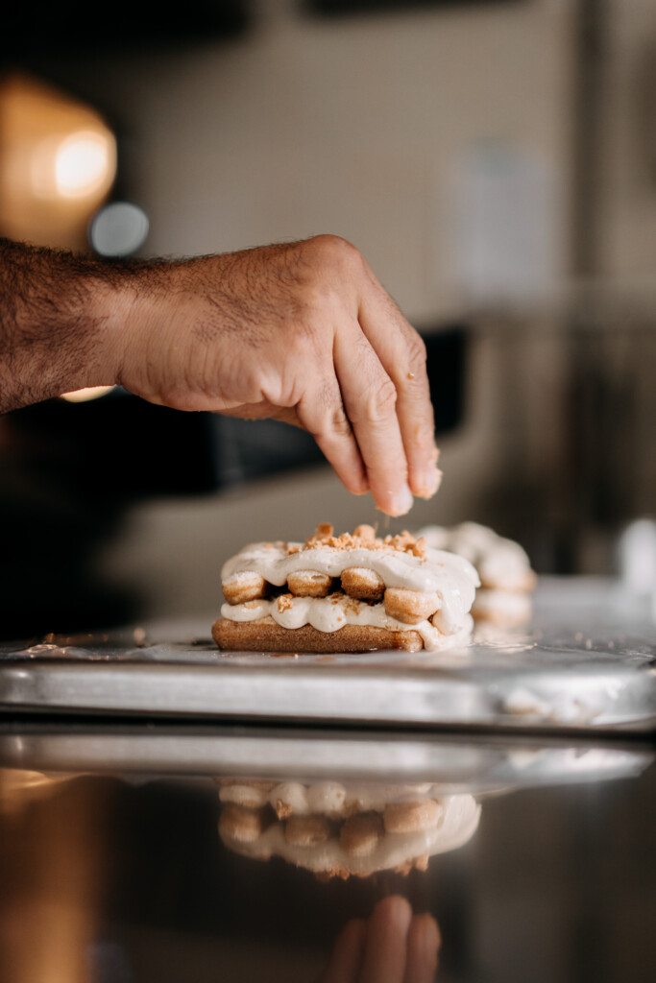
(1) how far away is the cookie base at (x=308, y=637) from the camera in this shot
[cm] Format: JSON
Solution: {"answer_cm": 55.7}
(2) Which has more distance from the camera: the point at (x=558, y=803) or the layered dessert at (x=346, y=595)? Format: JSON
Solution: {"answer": "layered dessert at (x=346, y=595)"}
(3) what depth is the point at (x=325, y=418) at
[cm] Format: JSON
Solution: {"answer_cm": 59.7}
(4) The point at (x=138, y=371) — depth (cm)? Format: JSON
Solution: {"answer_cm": 57.7}
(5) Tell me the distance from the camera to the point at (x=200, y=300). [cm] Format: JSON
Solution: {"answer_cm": 57.2}
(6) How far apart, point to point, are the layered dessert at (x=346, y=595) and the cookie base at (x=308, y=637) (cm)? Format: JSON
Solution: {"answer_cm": 2.5}
